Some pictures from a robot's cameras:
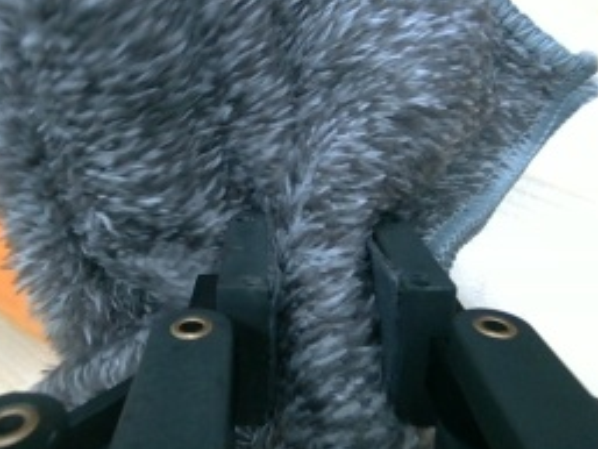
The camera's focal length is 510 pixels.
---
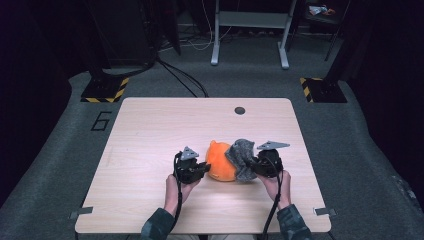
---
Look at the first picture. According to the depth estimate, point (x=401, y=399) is 8.1 cm from the camera.
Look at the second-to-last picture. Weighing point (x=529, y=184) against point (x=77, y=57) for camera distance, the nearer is point (x=77, y=57).
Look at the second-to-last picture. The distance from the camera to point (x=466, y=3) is 11.1 cm.
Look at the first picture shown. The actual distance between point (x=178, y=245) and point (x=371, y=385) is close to 4.7 cm.
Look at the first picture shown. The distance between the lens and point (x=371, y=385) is 8.5 cm.
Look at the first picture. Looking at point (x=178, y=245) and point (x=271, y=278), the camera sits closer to point (x=271, y=278).
